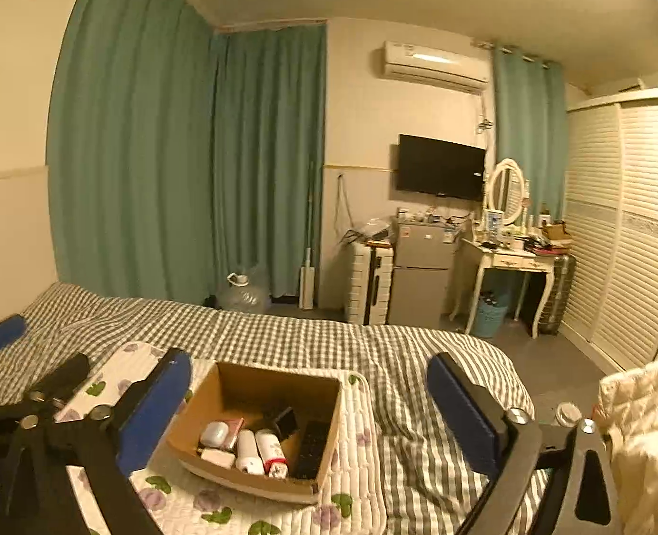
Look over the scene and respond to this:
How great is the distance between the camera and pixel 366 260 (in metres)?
1.921

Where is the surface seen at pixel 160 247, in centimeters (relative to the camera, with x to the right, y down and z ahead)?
(-102.7, -12.2, 158.5)

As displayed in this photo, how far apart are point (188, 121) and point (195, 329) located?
173.3 cm

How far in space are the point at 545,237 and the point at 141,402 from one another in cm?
261.1

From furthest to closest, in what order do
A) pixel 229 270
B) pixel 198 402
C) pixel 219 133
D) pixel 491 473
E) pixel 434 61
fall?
1. pixel 229 270
2. pixel 219 133
3. pixel 434 61
4. pixel 198 402
5. pixel 491 473

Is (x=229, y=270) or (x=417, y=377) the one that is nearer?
(x=417, y=377)

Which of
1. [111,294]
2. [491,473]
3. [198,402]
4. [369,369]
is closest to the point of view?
[491,473]

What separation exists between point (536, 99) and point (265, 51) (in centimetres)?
243.7

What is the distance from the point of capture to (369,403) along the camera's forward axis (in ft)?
1.675

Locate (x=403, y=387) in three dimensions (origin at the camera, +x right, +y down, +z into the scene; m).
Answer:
(0.147, 0.232, 0.524)

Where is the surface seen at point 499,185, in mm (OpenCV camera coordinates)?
(1406, -666, 2051)

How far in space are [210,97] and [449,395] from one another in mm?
2634

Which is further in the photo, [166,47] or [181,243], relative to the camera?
[181,243]

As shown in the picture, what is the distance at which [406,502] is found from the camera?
0.284m

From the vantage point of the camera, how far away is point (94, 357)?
430mm

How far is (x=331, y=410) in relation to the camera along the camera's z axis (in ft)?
1.559

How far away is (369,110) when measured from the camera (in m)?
2.063

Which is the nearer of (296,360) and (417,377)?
(417,377)

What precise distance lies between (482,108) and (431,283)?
1566mm

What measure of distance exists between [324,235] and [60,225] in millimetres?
1868

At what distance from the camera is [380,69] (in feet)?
6.429

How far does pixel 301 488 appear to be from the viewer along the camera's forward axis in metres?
0.285

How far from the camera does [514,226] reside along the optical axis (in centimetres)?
204.6
